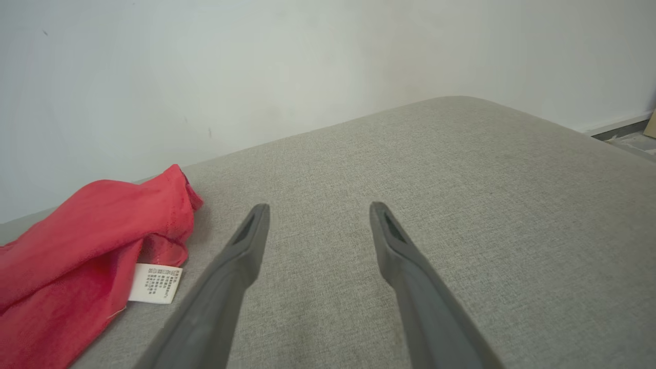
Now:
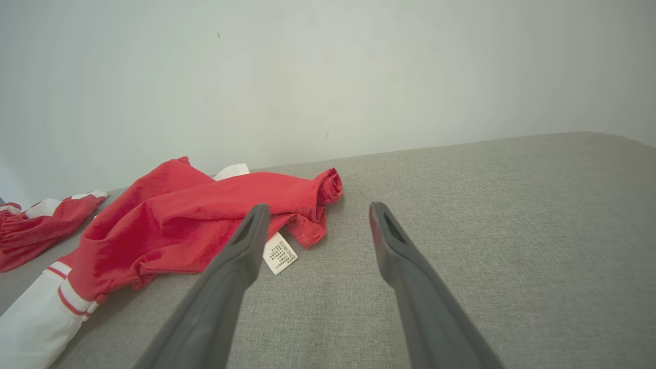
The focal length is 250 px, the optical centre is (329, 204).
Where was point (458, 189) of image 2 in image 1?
[315, 170]
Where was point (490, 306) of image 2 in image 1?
[323, 289]
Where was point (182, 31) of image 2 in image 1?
out of view
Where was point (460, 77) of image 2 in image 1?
[328, 57]
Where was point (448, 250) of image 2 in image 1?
[293, 237]
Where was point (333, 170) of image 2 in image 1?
[173, 172]
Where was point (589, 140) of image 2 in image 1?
[439, 105]
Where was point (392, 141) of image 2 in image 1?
[277, 130]
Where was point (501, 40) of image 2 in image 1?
[357, 17]
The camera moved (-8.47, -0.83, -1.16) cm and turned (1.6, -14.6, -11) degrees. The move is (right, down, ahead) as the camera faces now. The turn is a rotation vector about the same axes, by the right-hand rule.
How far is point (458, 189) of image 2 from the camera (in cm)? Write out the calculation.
Same point in image 1: (315, 170)
Lens distortion: small
With the camera's turn undone = (315, 170) rotated by (-1.6, 14.6, 11) degrees = (385, 181)
Disparity in x = 385 − 458 = -73 px
Pixels from centre = 385 − 329 = 56 px
Depth = (focal length × move right − pixels from centre × move ahead) / disparity = (250 × (-8.47) − 56 × (-1.16)) / (-73) = (-2117.5 − (-64.96)) / (-73) = -2052.54 / (-73) = 28.1 cm
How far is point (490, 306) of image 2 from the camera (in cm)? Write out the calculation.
Same point in image 1: (323, 289)
Lens distortion: small
With the camera's turn undone = (323, 289) rotated by (-1.6, 14.6, 11) degrees = (370, 302)
Disparity in x = 370 − 490 = -120 px
Pixels from centre = 370 − 329 = 41 px
Depth = (focal length × move right − pixels from centre × move ahead) / disparity = (250 × (-8.47) − 41 × (-1.16)) / (-120) = (-2117.5 − (-47.56)) / (-120) = -2069.94 / (-120) = 17.2 cm
